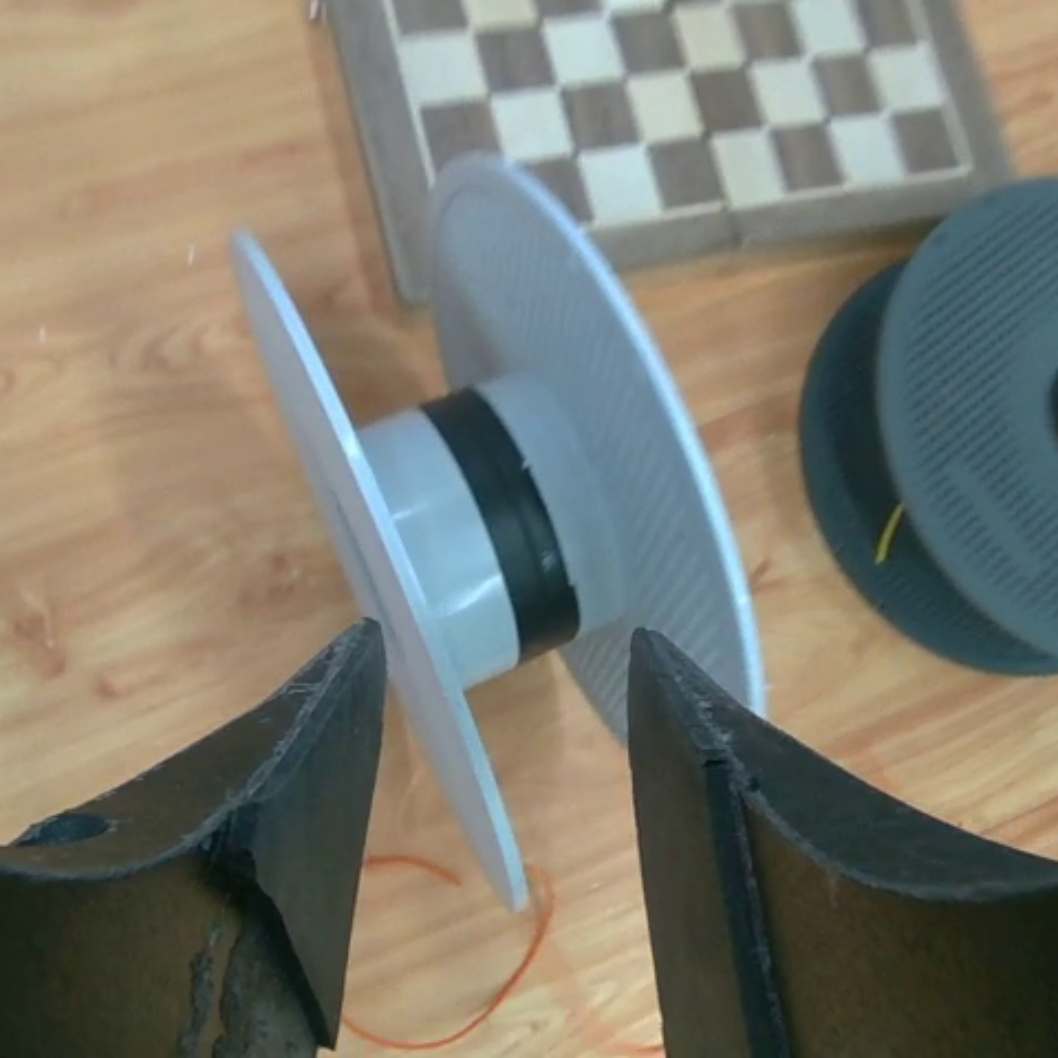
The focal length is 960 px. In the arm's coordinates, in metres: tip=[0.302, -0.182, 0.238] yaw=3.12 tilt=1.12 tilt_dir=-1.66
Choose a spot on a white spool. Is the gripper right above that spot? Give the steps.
White spool: at (545, 342)
Spot straight below the gripper: (420, 712)
Gap right in the image ~ 0.019 m
Gap up in the image ~ 0.083 m
Image right, in the arm's axes = (cos(yaw), sin(yaw)) = (cos(3.12), sin(3.12)) = (-1.000, 0.022)
Image up, in the arm's axes = (-sin(yaw), cos(yaw)) = (-0.022, -1.000)
Move = gap right * image right + gap up * image up = 0.019 * (-1.000, 0.022) + 0.083 * (-0.022, -1.000) = (-0.021, -0.083) m
Target = tip + move = (0.302, -0.182) + (-0.021, -0.083) = (0.281, -0.265) m
Distance to move = sqrt((-0.021)**2 + (-0.083)**2) = 0.086 m
Lined up (within 0.02 m)? 0.086 >= 0.02, so no
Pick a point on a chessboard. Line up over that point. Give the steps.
Chessboard: at (726, 122)
Spot straight below the gripper: (420, 712)
Gap right in the image ~ 0.121 m
Gap up in the image ~ 0.248 m
Image right, in the arm's axes = (cos(yaw), sin(yaw)) = (cos(3.12), sin(3.12)) = (-1.000, 0.022)
Image up, in the arm's axes = (-sin(yaw), cos(yaw)) = (-0.022, -1.000)
Move = gap right * image right + gap up * image up = 0.121 * (-1.000, 0.022) + 0.248 * (-0.022, -1.000) = (-0.126, -0.245) m
Target = tip + move = (0.302, -0.182) + (-0.126, -0.245) = (0.176, -0.427) m
Distance to move = sqrt((-0.126)**2 + (-0.245)**2) = 0.276 m
Lined up before moving (within 0.02 m)? 0.276 >= 0.02, so no
